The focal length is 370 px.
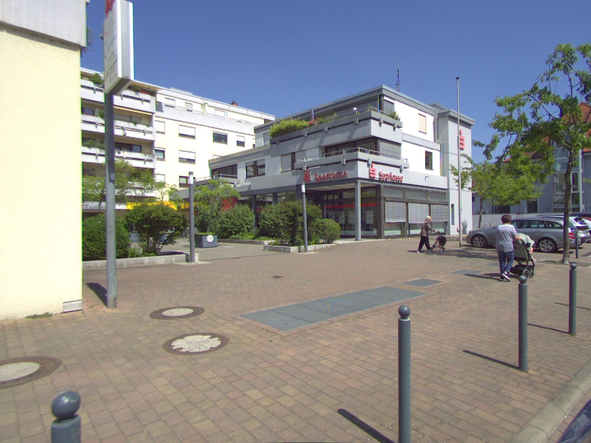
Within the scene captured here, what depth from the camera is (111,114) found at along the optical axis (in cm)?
586

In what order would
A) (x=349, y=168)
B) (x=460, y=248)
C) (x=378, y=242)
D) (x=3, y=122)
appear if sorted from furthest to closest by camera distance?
(x=349, y=168) > (x=378, y=242) > (x=460, y=248) > (x=3, y=122)

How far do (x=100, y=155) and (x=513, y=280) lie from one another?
34.8 m

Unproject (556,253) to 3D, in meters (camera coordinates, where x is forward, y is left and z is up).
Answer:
(14.29, -10.42, -1.24)

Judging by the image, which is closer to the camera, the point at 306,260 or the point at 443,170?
the point at 306,260

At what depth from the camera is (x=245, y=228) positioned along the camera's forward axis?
982 inches

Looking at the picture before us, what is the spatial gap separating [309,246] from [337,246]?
161 centimetres

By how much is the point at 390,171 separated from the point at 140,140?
1031 inches

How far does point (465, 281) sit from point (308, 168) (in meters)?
16.1

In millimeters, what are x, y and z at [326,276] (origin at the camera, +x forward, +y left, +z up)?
(8942, -763, -1293)

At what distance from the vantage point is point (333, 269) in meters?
10.2

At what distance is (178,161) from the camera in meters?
40.1

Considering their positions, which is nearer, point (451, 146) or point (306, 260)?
point (306, 260)

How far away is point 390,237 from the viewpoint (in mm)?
22047

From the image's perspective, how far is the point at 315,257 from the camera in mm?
13730

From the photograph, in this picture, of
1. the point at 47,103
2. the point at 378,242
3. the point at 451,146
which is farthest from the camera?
the point at 451,146

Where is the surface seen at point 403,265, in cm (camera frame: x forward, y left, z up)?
(1110, -331, -128)

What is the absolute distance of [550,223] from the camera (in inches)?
600

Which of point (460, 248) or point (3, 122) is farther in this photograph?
point (460, 248)

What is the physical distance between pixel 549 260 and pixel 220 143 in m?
37.1

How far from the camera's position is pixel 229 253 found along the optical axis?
15973 mm

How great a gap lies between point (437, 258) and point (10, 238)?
11685mm

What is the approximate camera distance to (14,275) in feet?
17.0
